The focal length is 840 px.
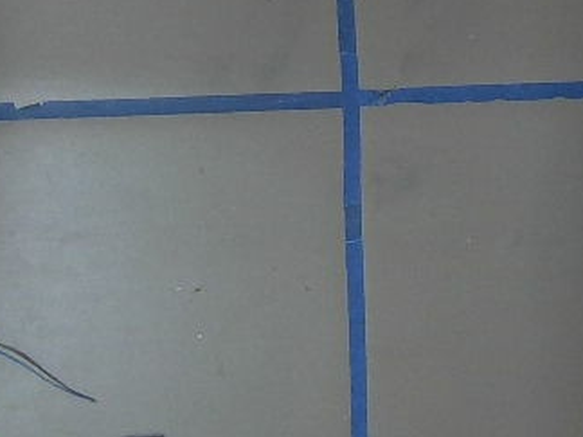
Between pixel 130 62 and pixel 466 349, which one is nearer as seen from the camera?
pixel 130 62

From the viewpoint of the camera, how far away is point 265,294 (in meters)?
0.506

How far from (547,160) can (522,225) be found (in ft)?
0.136

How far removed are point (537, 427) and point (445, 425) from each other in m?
0.057

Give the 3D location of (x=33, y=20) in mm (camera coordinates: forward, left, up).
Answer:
(474, 144, 111)

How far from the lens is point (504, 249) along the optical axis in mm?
497

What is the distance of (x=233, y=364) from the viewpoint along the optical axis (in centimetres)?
51.5

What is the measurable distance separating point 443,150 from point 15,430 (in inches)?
12.03

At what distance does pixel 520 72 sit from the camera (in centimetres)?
47.4

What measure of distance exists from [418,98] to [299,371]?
179 mm

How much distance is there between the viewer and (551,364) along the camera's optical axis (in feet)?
1.679

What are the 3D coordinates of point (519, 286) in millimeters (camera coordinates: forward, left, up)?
(502, -137, -41)

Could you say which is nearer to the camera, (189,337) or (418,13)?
(418,13)

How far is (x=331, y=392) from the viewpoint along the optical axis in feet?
1.700

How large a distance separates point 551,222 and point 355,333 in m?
0.135

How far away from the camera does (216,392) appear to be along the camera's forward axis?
1.704 ft

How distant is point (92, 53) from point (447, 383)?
287 millimetres

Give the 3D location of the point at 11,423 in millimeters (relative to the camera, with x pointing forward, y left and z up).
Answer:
(525, 166, -122)

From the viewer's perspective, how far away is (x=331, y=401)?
519 millimetres

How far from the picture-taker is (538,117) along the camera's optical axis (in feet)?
1.573
